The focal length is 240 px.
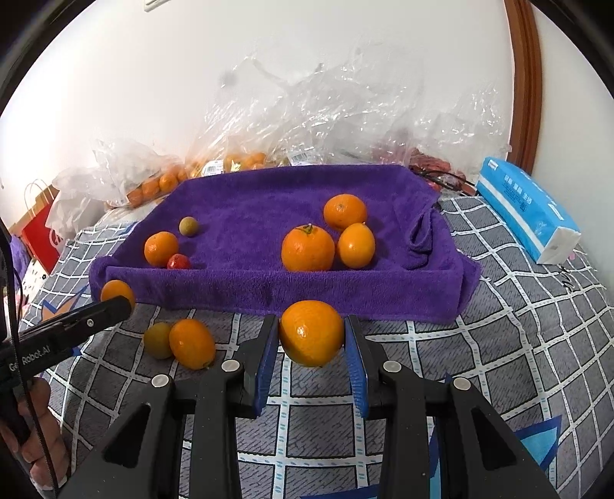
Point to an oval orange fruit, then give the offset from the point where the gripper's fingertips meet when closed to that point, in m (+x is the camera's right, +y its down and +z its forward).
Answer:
[192, 344], offset (-0.076, 0.016, 0.001)

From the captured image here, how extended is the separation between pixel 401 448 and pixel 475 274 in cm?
16.4

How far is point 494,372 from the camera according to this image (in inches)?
4.24

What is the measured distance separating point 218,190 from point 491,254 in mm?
356

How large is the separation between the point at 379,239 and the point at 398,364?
16.1 centimetres

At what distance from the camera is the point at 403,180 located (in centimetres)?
26.8

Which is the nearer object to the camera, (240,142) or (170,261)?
(170,261)

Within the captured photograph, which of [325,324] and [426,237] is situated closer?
[325,324]

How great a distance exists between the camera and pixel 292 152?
32.5 cm

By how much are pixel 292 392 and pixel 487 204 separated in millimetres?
317

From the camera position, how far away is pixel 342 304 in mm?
156

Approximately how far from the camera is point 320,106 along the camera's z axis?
296 millimetres

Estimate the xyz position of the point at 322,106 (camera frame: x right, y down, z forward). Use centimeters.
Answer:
(1.6, -22.8, 29.4)

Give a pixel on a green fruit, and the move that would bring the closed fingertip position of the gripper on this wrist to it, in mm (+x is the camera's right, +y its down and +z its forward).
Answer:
(157, 340), offset (-110, 19, 7)

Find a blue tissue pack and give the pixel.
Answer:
(530, 215)

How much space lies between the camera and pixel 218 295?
0.539 ft

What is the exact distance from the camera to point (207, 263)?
21.7 centimetres

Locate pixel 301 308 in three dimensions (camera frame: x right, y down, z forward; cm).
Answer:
(-0.4, 2.2, 11.2)

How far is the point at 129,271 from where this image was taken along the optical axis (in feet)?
0.553

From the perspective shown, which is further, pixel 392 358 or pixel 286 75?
pixel 286 75
